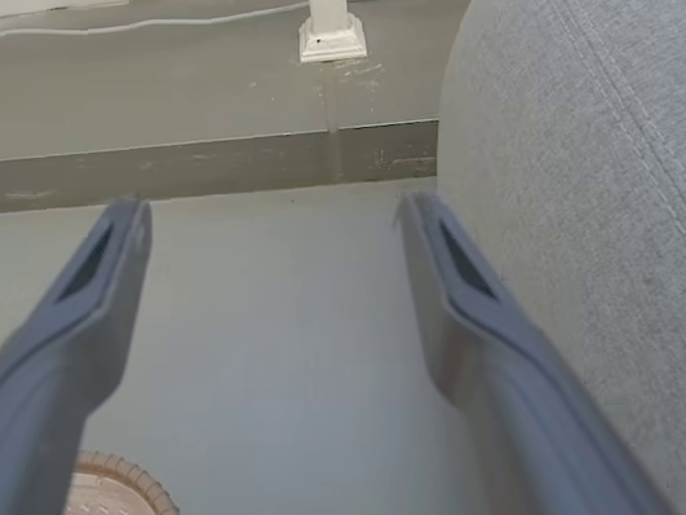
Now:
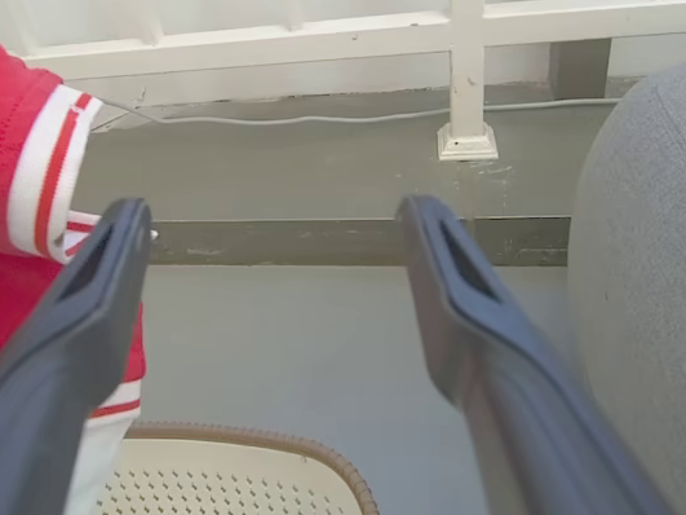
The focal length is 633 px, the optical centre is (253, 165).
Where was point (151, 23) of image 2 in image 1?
out of view
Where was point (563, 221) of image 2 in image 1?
[433, 126]
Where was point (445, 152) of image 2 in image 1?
[306, 52]
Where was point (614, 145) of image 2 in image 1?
[482, 27]
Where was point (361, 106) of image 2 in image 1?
[213, 4]
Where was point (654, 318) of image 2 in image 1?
[533, 275]
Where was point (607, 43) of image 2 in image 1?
out of view
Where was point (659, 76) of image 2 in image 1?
out of view
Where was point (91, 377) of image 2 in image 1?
on the gripper
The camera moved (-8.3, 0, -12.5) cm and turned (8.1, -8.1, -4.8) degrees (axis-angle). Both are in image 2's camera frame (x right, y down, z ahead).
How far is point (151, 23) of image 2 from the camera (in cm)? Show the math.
Match in image 1: out of view, so can't triangulate
Depth by eye ≈ 81.2 cm
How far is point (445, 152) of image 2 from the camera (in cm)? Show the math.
Match in image 1: (306, 52)
Lens distortion: small
Without the rotation = (306, 52) rotated by (-8.1, 8.1, 4.8) degrees = (402, 150)
Disparity in x = 402 - 445 = -43 px
Pixels from centre = 402 - 253 = 149 px
Depth = (focal length * move right - pixels from centre * move ahead) / disparity = (633 * (-8.3) - 149 * (-12.5)) / (-43) = (-5253.9 - (-1862.5)) / (-43) = -3391.4 / (-43) = 78.9 cm
